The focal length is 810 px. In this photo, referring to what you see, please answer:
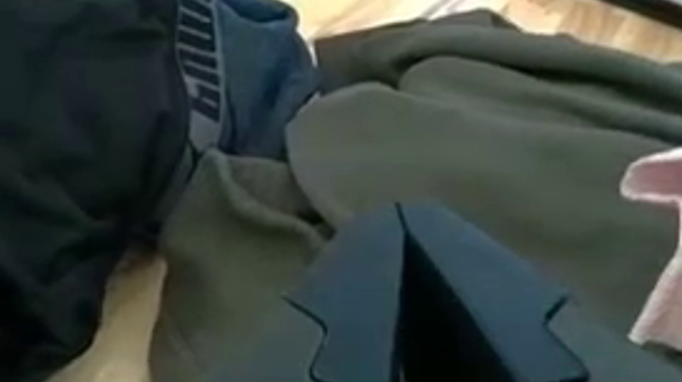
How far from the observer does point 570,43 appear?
388 mm

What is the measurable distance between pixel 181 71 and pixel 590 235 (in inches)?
7.07

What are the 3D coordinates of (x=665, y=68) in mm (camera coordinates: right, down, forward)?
(151, -58, 380)

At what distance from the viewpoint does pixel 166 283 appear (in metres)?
0.317

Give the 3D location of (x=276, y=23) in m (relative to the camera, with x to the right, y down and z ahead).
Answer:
(-0.033, -0.085, 0.403)

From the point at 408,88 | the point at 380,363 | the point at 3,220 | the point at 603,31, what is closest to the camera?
the point at 380,363

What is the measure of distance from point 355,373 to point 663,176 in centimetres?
17.4

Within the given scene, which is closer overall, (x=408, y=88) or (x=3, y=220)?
(x=3, y=220)

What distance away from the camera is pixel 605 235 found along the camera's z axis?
0.313m

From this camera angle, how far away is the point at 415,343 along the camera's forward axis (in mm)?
90

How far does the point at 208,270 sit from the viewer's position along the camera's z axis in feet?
1.001

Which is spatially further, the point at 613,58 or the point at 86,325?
the point at 613,58

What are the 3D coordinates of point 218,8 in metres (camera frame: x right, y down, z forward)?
(-0.060, -0.088, 0.383)

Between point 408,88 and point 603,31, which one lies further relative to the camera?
point 603,31

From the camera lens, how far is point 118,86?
0.311 m

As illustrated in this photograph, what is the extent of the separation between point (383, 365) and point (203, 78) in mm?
306

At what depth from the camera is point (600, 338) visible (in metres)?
0.069

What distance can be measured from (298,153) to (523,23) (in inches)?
14.24

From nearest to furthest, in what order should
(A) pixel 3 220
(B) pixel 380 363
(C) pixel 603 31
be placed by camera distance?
(B) pixel 380 363
(A) pixel 3 220
(C) pixel 603 31

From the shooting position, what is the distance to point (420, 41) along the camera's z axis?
39.8 centimetres

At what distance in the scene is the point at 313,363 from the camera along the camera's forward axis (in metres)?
0.064

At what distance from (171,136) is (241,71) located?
0.233 feet
